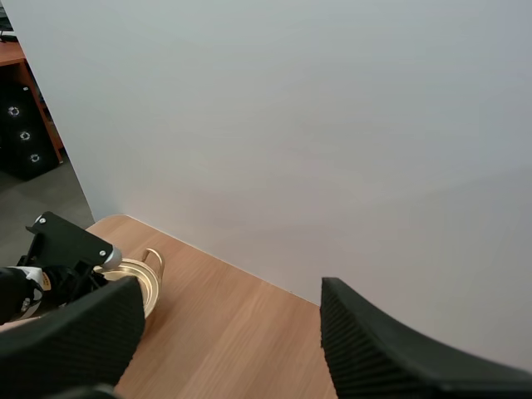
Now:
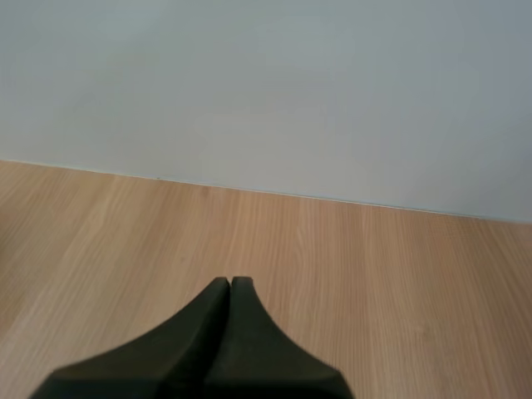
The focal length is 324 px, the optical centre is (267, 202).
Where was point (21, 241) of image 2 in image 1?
[198, 313]
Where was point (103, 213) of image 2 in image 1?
[251, 308]
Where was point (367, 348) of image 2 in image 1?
out of view
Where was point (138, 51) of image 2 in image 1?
[314, 225]
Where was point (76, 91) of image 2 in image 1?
[263, 231]
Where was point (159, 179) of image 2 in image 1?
[291, 293]
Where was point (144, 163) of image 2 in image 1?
[286, 280]
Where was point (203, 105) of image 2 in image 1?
[343, 263]
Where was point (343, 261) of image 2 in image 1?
out of view
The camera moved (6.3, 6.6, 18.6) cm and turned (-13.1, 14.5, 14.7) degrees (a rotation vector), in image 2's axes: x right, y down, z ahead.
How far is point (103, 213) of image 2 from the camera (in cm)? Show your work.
In image 1: (251, 308)
Lens distortion: small
Corrected for the turn = (251, 308) rotated by (13.1, -14.5, -14.7) degrees = (188, 244)
Disparity in x = 188 - 103 = 85 px
Pixels from centre = 188 - 267 = -79 px
Depth = (focal length * move right - pixels from centre * move ahead) / disparity = (324 * 6.3 - (-79) * 18.6) / 85 = (2041.2 - (-1469.4)) / 85 = 3510.6 / 85 = 41.3 cm
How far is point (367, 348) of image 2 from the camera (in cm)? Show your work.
In image 1: out of view, so can't triangulate
Depth by eye ≈ 31.0 cm
